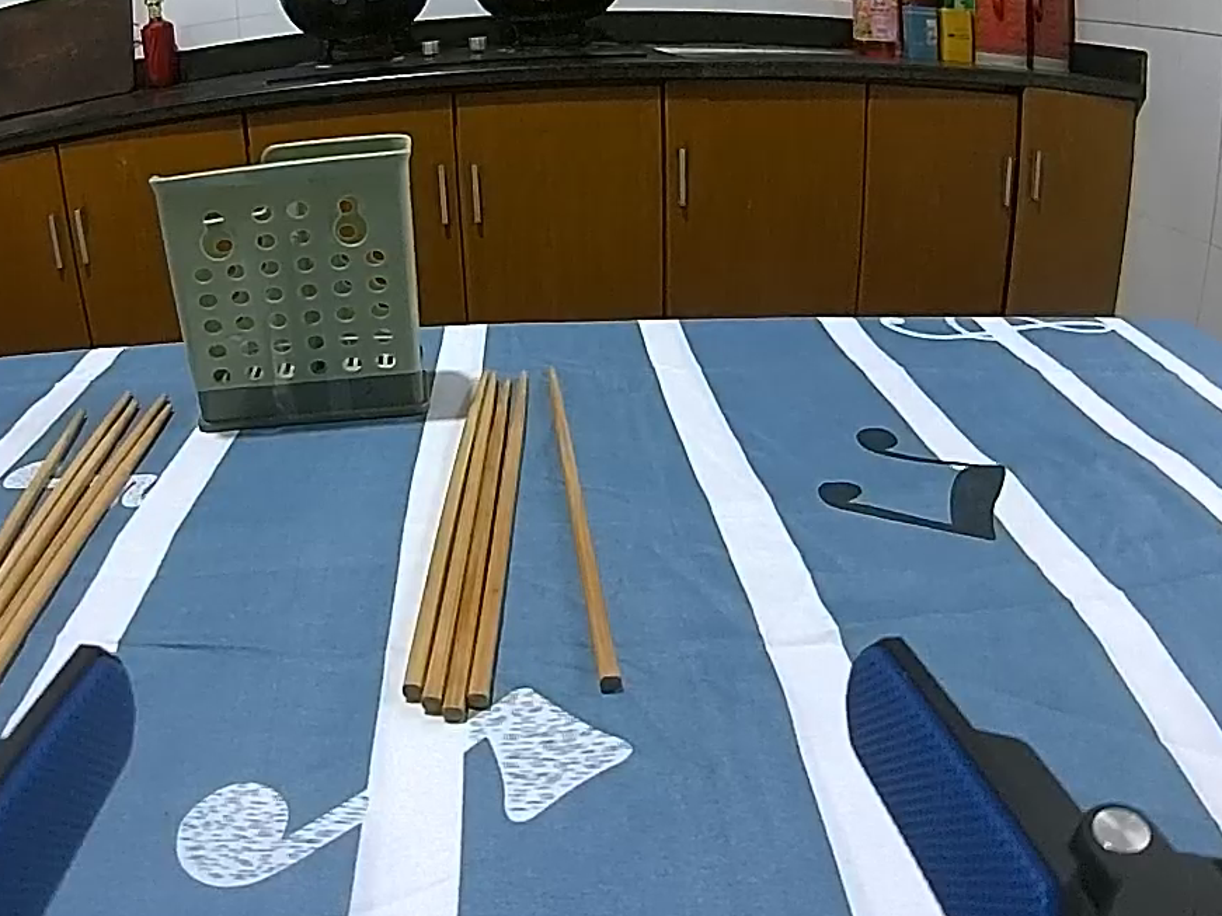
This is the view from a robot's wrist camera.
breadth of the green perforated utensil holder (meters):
0.13
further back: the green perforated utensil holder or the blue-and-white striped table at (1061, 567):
green perforated utensil holder
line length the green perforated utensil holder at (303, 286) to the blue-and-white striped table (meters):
0.39
